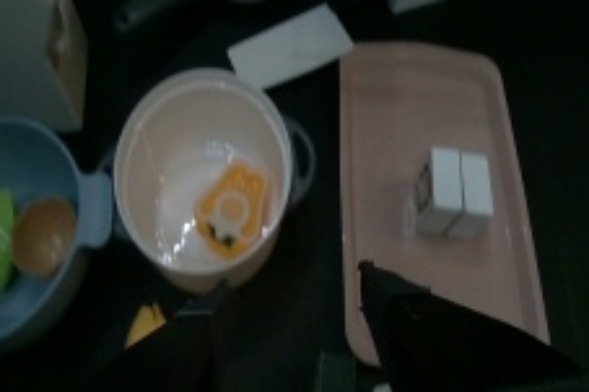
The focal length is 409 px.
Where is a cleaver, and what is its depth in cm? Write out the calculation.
Position in the image: (289, 48)
Edges: (278, 24), (301, 73)
Size in the image = √((301 - 278)² + (73 - 24)²) = 54 px
Real size ≈ 4.9 cm
Distance from the camera = focal length × real size / size in the image = 409 × 4.9 / 54 = 37.1 cm
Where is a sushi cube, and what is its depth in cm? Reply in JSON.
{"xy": [455, 191], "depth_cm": 30.4}
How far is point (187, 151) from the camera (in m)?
0.34
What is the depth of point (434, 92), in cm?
38.7
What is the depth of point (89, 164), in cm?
35.3
